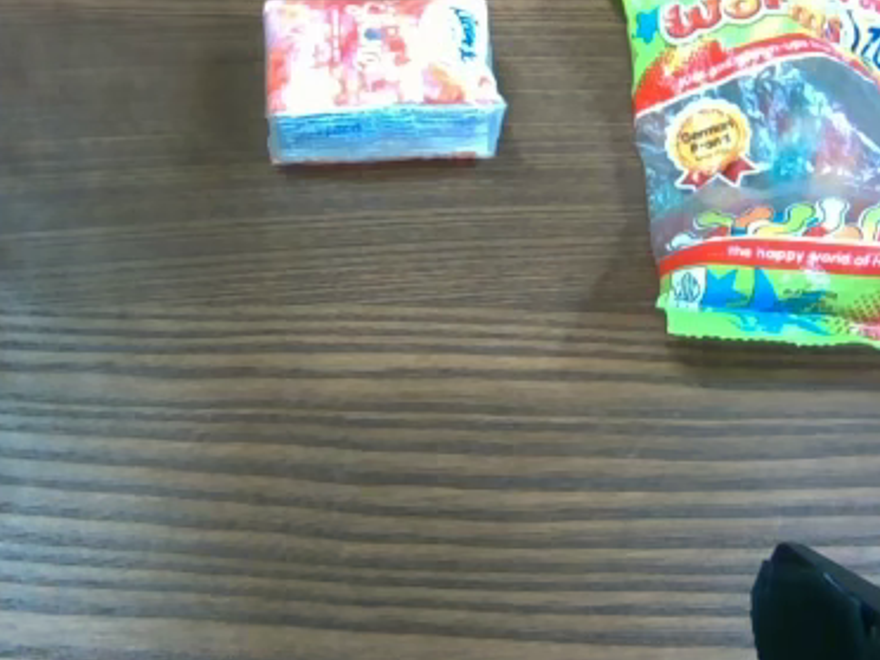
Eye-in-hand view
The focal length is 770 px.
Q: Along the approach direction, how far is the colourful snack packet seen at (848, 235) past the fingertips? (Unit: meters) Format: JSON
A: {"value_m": 0.128}
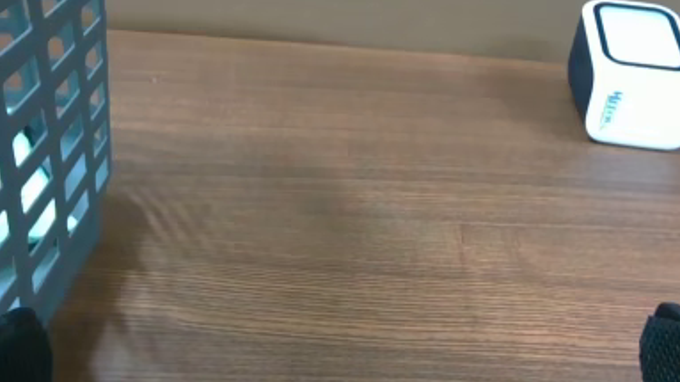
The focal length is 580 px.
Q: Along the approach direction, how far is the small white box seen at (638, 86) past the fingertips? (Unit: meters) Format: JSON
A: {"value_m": 0.361}
